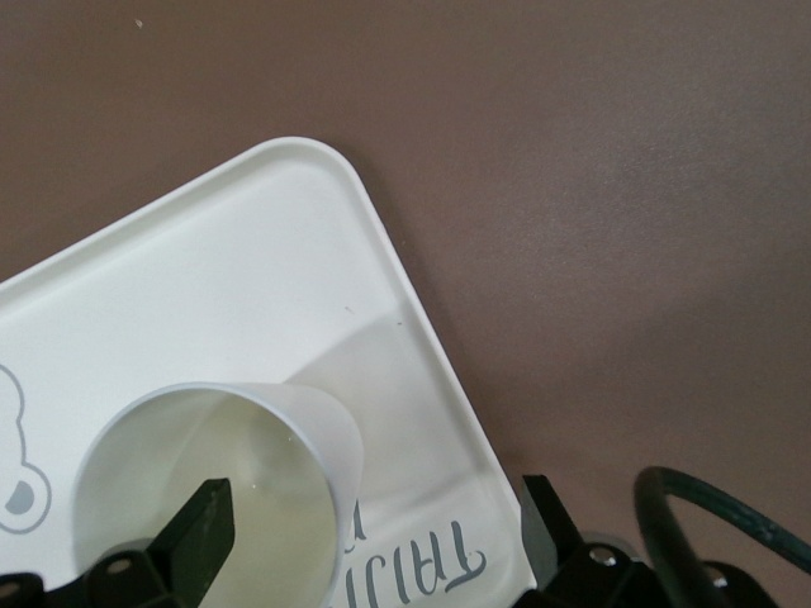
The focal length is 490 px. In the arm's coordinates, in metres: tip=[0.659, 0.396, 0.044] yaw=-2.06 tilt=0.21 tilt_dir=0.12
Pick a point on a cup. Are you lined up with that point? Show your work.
Cup: at (285, 443)
Going straight down, the gripper lands at: (395, 451)
Gap right in the picture ~ -0.047 m
Gap up in the picture ~ 0.003 m
Picture right, in the arm's axes = (cos(yaw), sin(yaw)) = (cos(-2.06), sin(-2.06)) = (-0.470, -0.883)
Picture up, in the arm's axes = (-sin(yaw), cos(yaw)) = (0.883, -0.470)
Move = gap right * picture right + gap up * picture up = -0.047 * (-0.470, -0.883) + 0.003 * (0.883, -0.470) = (0.025, 0.040) m
Goal = tip + move = (0.659, 0.396) + (0.025, 0.040) = (0.684, 0.436) m
Length of the move = sqrt(0.025**2 + 0.040**2) = 0.047 m
Lined up (within 0.02 m)? 0.047 >= 0.02, so no
